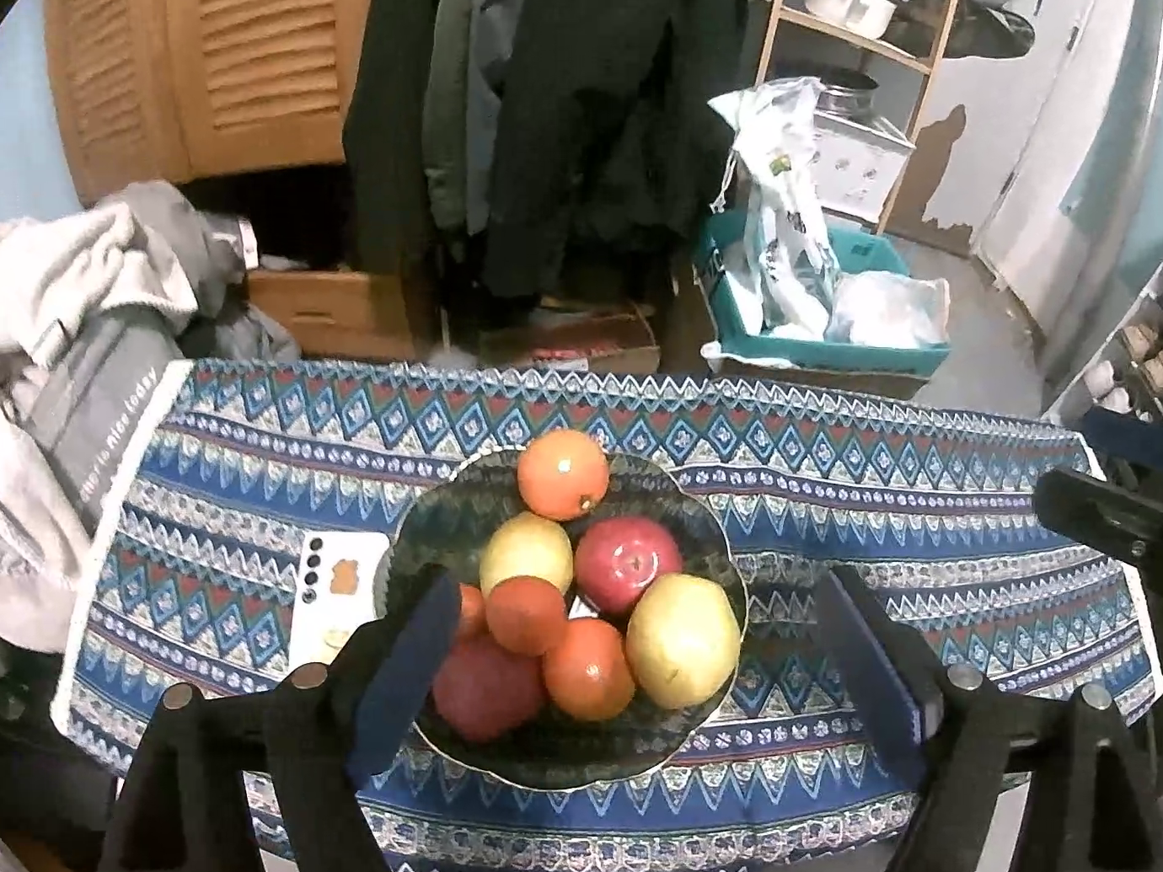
### how far is the larger yellow apple @ x=683, y=640 from the dark bowl @ x=706, y=526 in real life
Reply in plain English.
Going straight from the dark bowl to the larger yellow apple @ x=683, y=640 covers 4.3 inches.

### Give the depth of the red apple @ x=628, y=564 relative to the camera. Reply in plain English.
From where the picture was taken, the red apple @ x=628, y=564 is about 12.6 inches away.

### Grasp planning: width of the orange? Reply in plain English.
To fit around the orange, the fingers should spread 2.5 inches.

### Estimate the distance between the camera and the white phone. Reply in plain English.
The distance from the camera to the white phone is 12.9 inches.

### Given the larger yellow apple @ x=683, y=640 and the teal bin, return the one farther from the camera. Reply in plain English.
Ranking the larger yellow apple @ x=683, y=640 and the teal bin by depth, the farther comes out as the teal bin.

